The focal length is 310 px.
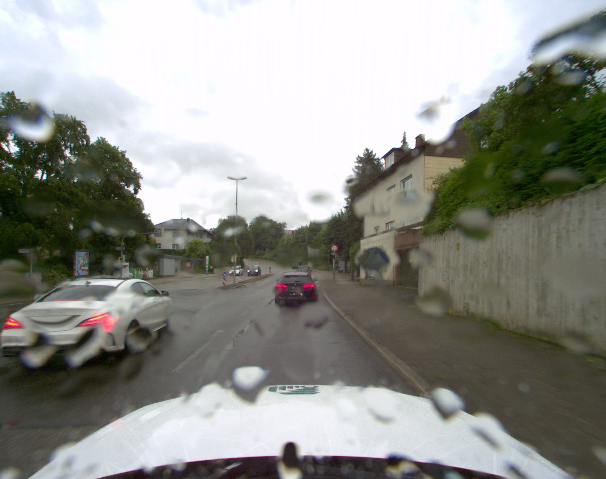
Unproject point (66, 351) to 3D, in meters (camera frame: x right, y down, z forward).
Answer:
(-3.59, 1.68, 4.35)

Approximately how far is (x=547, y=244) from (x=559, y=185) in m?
1.35

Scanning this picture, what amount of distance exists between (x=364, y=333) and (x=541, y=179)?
4816mm

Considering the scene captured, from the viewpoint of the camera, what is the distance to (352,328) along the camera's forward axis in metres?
7.70

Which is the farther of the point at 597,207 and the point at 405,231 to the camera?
the point at 405,231

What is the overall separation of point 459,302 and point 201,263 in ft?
190

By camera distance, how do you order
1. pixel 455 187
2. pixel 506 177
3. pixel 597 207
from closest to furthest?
pixel 597 207 → pixel 506 177 → pixel 455 187

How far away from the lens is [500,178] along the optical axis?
828 centimetres

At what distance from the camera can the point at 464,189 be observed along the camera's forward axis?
33.9 ft

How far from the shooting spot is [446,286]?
32.8ft

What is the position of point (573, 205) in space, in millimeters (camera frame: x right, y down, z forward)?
(4645, -552, 5607)

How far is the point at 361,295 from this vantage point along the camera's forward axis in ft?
52.7

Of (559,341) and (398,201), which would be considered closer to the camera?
(559,341)

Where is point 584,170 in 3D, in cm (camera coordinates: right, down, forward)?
(496, -117, 581)

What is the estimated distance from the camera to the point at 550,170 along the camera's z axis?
22.2ft

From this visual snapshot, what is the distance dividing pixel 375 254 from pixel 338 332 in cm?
1684

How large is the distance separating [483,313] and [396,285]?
11.0 metres

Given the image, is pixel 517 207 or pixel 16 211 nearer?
pixel 517 207

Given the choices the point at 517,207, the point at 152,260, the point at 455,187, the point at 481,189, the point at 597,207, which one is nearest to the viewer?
the point at 597,207

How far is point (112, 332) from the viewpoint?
15.6 ft

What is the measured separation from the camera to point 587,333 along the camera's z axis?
16.7ft

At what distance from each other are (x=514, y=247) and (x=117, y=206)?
128ft

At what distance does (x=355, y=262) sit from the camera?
34.9 m
